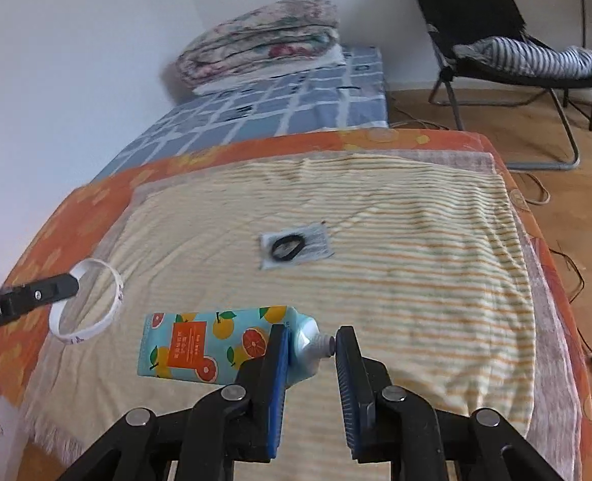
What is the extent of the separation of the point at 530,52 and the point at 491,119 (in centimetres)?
65.8

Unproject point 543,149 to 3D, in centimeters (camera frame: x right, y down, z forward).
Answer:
(97.7, -37.7, 92.0)

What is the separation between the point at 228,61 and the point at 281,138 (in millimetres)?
851

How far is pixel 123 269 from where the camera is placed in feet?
1.36

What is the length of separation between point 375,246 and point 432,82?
1.63 meters

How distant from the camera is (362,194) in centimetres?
40.5

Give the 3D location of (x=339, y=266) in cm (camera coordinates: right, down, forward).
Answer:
(4.6, 2.8, 32.7)

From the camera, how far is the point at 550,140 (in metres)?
0.95

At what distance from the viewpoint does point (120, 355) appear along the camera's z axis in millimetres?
304

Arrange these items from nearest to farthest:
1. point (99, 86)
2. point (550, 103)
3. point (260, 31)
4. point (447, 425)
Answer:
point (447, 425) → point (99, 86) → point (260, 31) → point (550, 103)

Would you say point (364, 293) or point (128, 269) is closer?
point (364, 293)

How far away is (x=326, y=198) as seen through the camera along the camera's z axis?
0.42 metres

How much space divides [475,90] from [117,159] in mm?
1826

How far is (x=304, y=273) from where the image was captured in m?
0.33

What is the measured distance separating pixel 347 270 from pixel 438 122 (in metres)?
1.21

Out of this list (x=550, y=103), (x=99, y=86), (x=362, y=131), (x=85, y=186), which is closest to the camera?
(x=362, y=131)

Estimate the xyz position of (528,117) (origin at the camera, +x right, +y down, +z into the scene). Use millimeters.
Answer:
(1113, -609, 1119)

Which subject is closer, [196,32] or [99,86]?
[99,86]

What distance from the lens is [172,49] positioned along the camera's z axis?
1.33 metres

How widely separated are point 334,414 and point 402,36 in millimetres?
1788

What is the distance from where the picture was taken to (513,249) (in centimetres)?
28.8

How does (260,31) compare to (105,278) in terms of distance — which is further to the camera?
(260,31)

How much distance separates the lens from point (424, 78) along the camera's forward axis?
59.17 inches
